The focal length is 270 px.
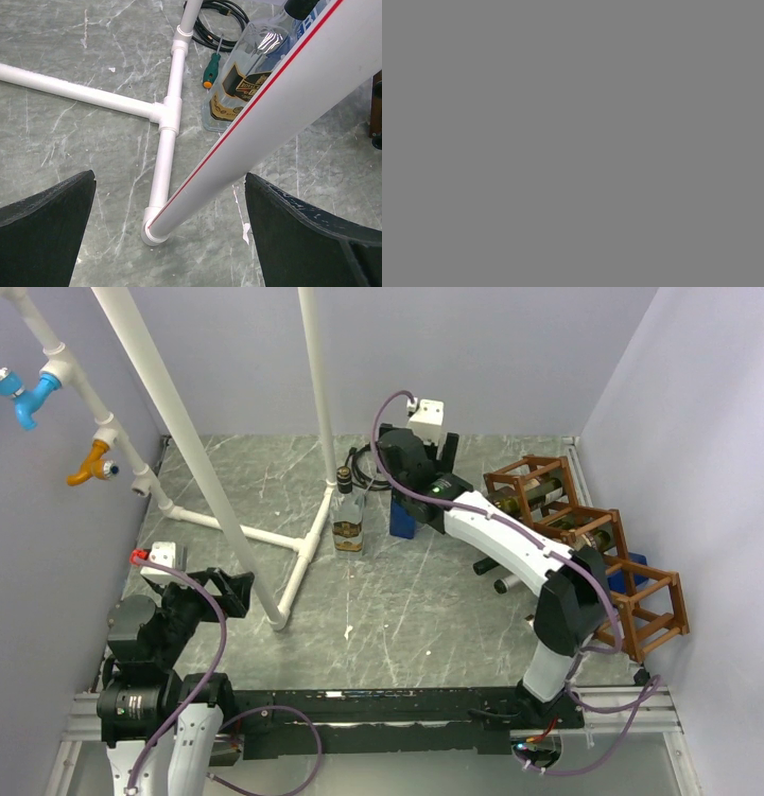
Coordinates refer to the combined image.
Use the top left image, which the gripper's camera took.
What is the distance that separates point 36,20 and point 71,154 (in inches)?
10.95

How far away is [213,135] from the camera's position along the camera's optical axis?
486 millimetres

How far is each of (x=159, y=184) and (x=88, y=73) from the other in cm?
23.7

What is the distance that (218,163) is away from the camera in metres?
0.151

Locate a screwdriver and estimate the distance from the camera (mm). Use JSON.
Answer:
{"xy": [209, 72], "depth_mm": 525}

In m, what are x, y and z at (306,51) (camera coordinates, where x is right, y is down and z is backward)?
(0.036, -0.029, -0.085)

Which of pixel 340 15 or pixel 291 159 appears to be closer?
pixel 340 15

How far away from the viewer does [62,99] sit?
1.385ft

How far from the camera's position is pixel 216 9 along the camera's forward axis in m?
0.659

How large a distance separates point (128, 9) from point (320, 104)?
22.59 inches

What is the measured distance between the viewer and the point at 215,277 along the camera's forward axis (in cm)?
37.4

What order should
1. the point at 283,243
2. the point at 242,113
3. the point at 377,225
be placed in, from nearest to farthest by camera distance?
the point at 283,243
the point at 242,113
the point at 377,225

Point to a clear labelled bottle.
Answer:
(237, 89)

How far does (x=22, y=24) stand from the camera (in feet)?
1.523

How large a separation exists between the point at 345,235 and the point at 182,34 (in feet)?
1.650

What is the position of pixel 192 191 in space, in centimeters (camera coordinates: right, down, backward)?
(0.1, 3.4, -18.9)

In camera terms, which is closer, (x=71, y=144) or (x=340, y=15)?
(x=340, y=15)

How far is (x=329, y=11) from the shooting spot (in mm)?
77

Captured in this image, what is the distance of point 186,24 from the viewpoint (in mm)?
500
